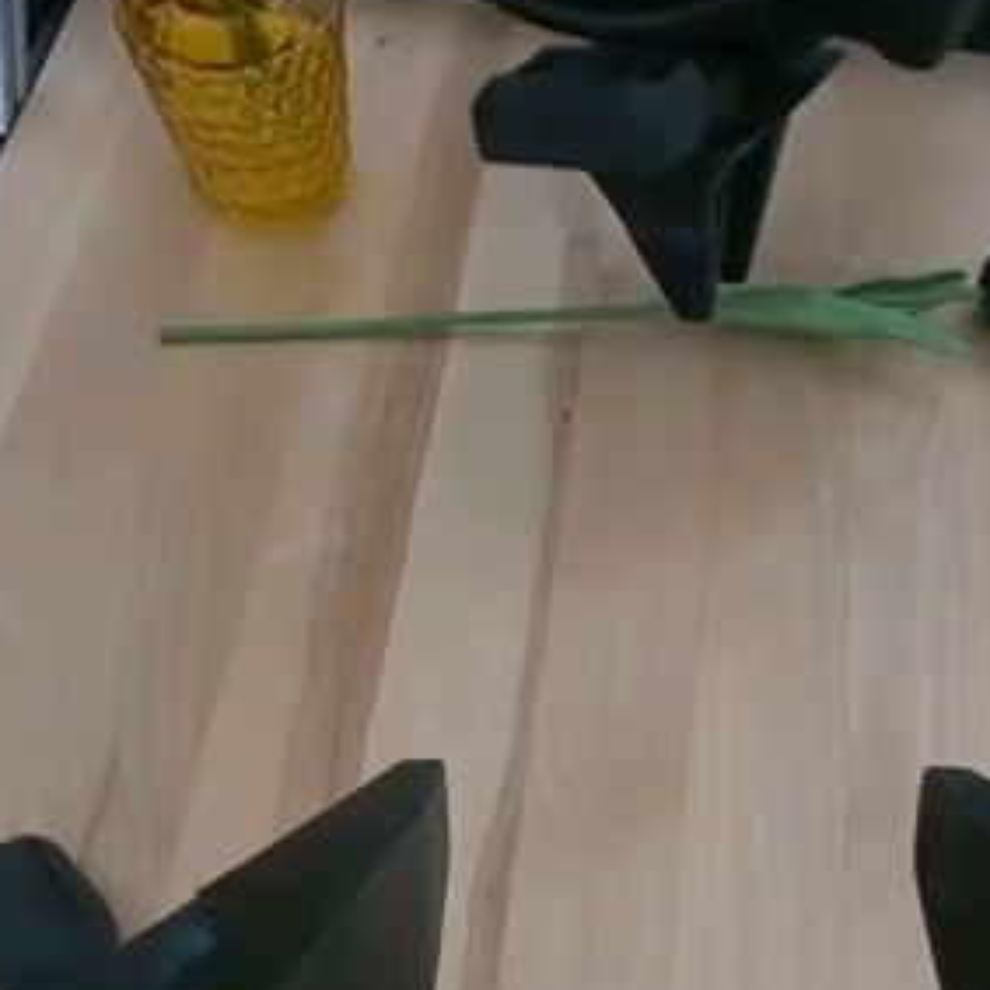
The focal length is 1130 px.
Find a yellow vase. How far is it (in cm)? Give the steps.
Location: (236, 40)
Endpoints: (155, 103), (344, 103)
Size in the image = 344 − 155 = 189 px
Actual size ≈ 6.2 cm
Distance = focal length × actual size ÷ size in the image = 1130 × 6.2 ÷ 189 = 37.1 cm
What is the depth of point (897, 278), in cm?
40.9
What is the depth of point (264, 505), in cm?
36.6
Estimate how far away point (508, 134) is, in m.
0.292
